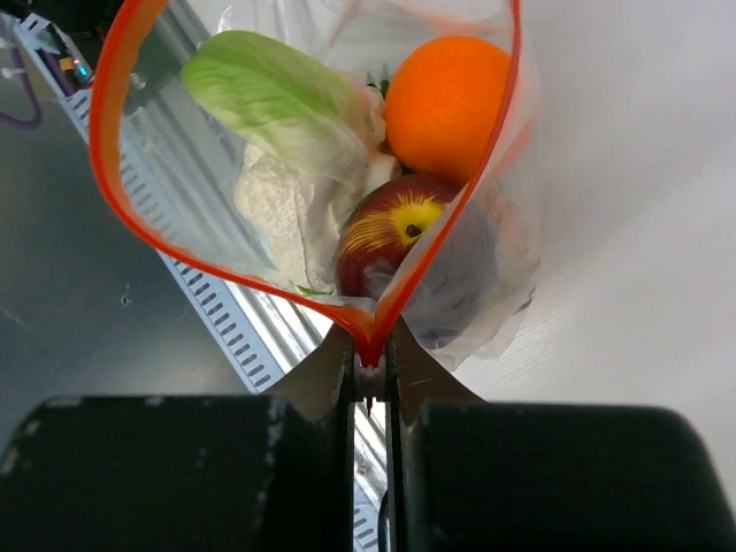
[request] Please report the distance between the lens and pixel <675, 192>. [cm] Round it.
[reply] 33cm
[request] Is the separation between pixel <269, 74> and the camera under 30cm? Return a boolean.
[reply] True
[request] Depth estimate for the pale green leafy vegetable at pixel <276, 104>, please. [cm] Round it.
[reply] 20cm
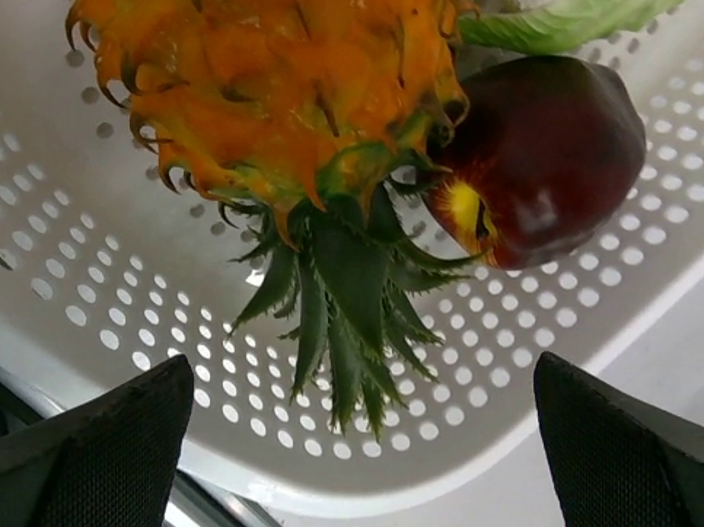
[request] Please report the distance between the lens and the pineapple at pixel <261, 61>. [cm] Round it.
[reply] 11cm
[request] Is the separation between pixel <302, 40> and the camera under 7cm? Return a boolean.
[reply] False
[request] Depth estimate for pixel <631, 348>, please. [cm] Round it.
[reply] 32cm
